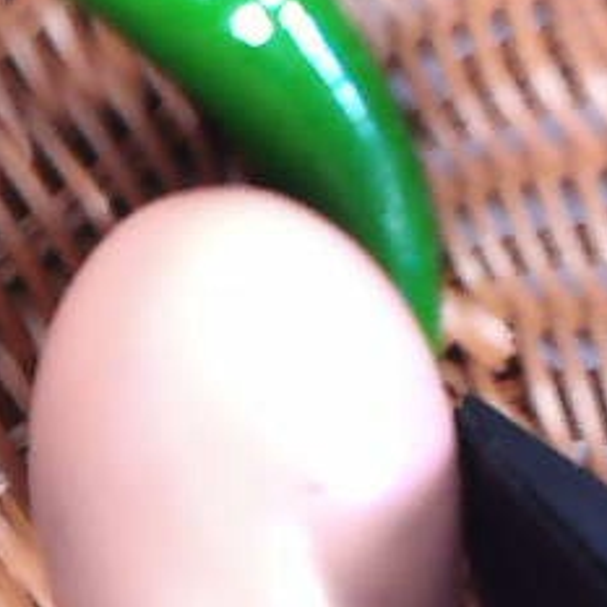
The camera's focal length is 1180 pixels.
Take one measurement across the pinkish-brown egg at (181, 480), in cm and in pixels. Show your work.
Physical size ≈ 4.1 cm
Edge pixels: (29, 480), (459, 480)
Size in the image = 459 - 29 = 430 px
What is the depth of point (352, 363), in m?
0.11
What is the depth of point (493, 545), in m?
0.11
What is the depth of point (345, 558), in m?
0.10
